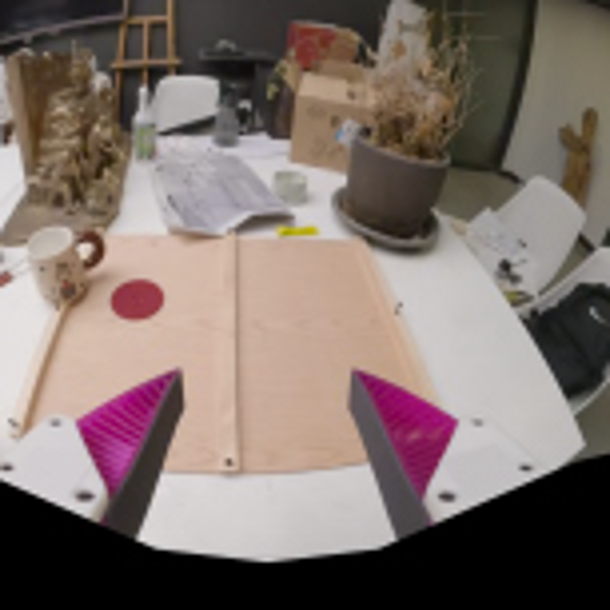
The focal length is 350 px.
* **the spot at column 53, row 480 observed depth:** 6.7 centimetres.
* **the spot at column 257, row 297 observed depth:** 57.9 centimetres.
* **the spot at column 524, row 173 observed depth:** 328.5 centimetres.
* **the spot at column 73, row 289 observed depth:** 46.3 centimetres.
